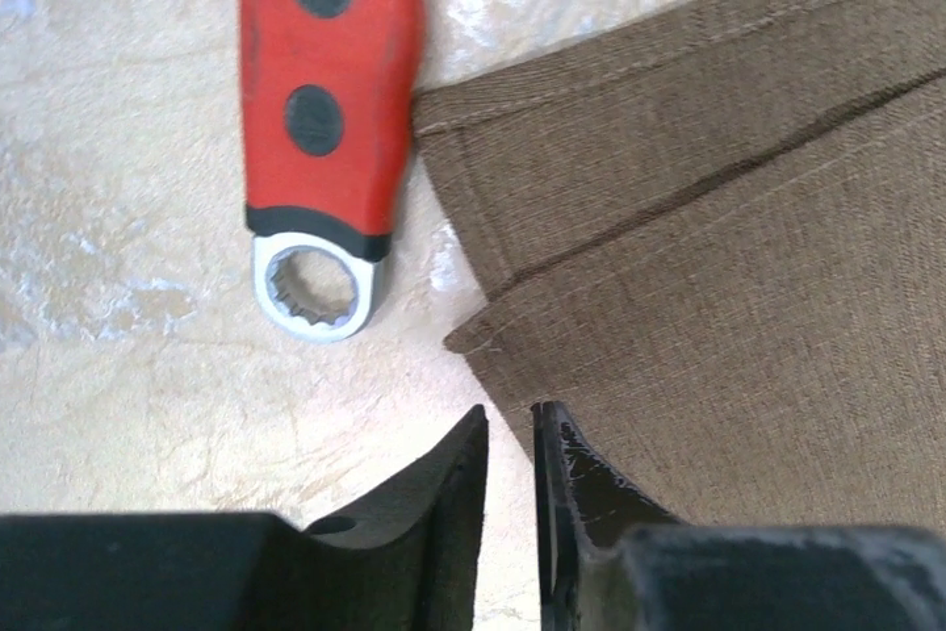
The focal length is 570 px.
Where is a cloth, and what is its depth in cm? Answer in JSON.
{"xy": [766, 191], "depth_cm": 13.6}
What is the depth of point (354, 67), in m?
0.113
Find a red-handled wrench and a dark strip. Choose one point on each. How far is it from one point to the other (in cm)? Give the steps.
Red-handled wrench: pixel (329, 49), depth ≈ 11.1 cm
Dark strip: pixel (271, 220), depth ≈ 12.8 cm
Gap across the image ≈ 3.7 cm
Depth gap = 12.8 − 11.1 = 1.7 cm
Distance = √(gap across the image² + depth gap²) = √(3.7² + 1.7²) = 4.1 cm
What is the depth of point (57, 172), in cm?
13.7
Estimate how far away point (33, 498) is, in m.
0.186
